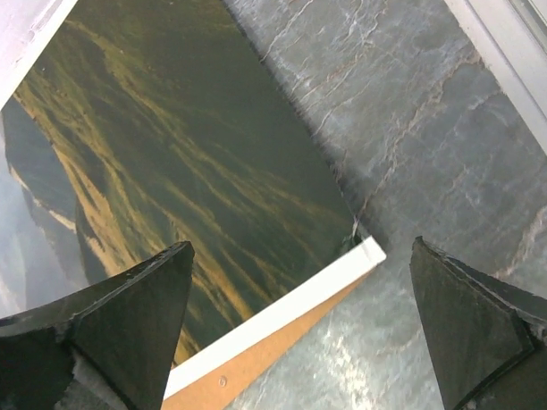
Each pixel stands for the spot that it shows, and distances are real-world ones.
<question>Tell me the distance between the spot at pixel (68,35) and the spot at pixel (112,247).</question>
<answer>around 0.175 metres</answer>
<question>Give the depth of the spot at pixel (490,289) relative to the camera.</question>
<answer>around 0.090 metres</answer>
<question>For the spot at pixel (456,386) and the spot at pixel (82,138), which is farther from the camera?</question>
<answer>the spot at pixel (82,138)</answer>
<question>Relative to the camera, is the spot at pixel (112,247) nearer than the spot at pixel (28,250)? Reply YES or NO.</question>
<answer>YES</answer>
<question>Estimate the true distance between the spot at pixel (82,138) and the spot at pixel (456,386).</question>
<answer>around 0.302 metres</answer>
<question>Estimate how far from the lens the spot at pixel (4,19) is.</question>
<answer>around 0.319 metres</answer>
